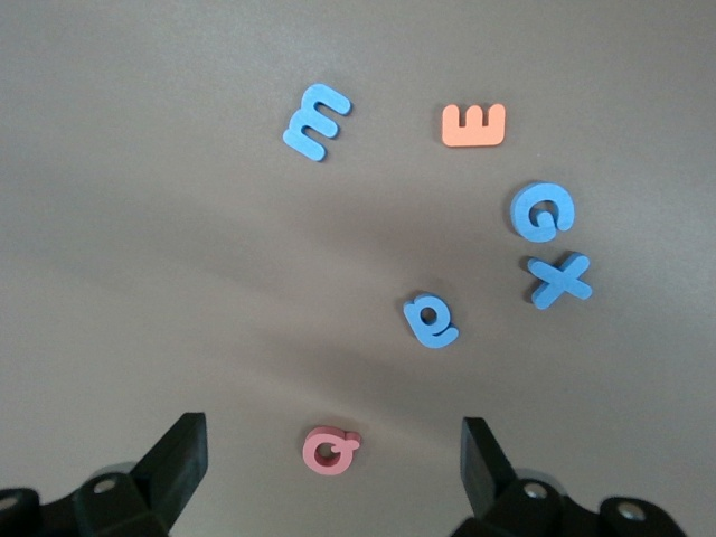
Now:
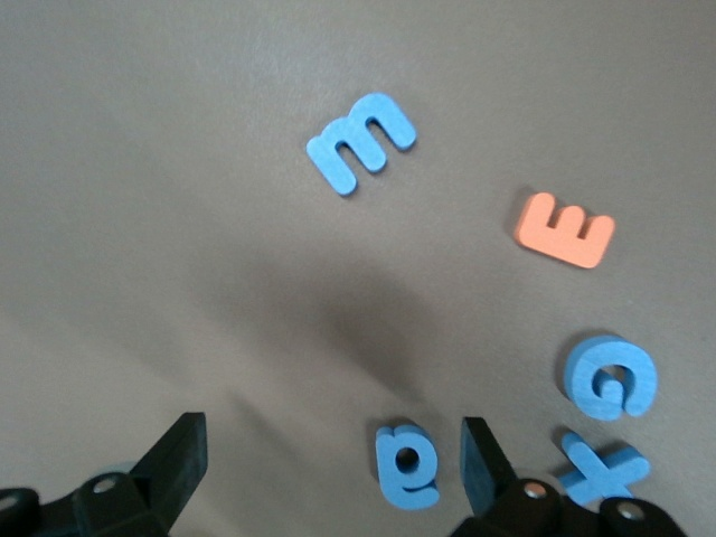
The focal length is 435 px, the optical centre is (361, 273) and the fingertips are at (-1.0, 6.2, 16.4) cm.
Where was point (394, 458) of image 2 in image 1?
[420, 317]
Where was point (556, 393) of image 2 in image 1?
[511, 235]
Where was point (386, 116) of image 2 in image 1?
[325, 97]
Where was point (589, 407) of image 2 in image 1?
[534, 236]
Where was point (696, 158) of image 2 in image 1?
[545, 36]
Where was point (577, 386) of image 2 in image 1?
[521, 225]
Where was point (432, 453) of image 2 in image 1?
[443, 305]
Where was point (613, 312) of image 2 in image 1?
[528, 166]
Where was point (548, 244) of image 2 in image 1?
[466, 138]
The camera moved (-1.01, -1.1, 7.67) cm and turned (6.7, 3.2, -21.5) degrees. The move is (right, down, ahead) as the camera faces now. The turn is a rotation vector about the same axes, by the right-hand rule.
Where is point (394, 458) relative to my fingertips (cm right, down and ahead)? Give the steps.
Same point in image 1: (420, 317)
Lens distortion: small
Without the rotation = (420, 317) rotated by (-6.7, -3.2, 21.5) degrees = (367, 382)
Shift in y = 382 − 458 = -76 px
Pixels from centre = 382 − 273 = 109 px
Depth = (focal length × move down − pixels from centre × move ahead) ÷ shift = (435 × (-1.1) − 109 × 7.67) ÷ (-76) = (-478.5 − 836.03) ÷ (-76) = -1314.53 ÷ (-76) = 17.3 cm
Right of the camera = (x − centre x) × depth ÷ focal length = (394 − 361) × 17.3 ÷ 435 = 1.3 cm
Down from the camera = (y − centre y) × depth ÷ focal length = (458 − 273) × 17.3 ÷ 435 = 7.4 cm
Offset = (right, down, depth) − fingertips = (1.3, 7.4, 17.3) − (-1.0, 6.2, 16.4) = (2.3, 1.2, 0.9) cm
Between the fingers? maybe
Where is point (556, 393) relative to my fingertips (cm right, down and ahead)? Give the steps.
Same point in image 1: (511, 235)
Lens distortion: small
Without the rotation = (511, 235) rotated by (-6.7, -3.2, 21.5) degrees = (479, 337)
Shift in x = 479 − 556 = -77 px
Pixels from centre = 479 − 361 = 118 px
Depth = (focal length × move right − pixels from centre × move ahead) ÷ shift = (435 × (-1.01) − 118 × 7.67) ÷ (-77) = (-439.35 − 905.06) ÷ (-77) = -1344.41 ÷ (-77) = 17.5 cm
Right of the camera = (x − centre x) × depth ÷ focal length = (556 − 361) × 17.5 ÷ 435 = 7.8 cm
Down from the camera = (y − centre y) × depth ÷ focal length = (393 − 273) × 17.5 ÷ 435 = 4.8 cm
Offset = (right, down, depth) − fingertips = (7.8, 4.8, 17.5) − (-1.0, 6.2, 16.4) = (8.8, -1.4, 1.1) cm
Between the fingers? no
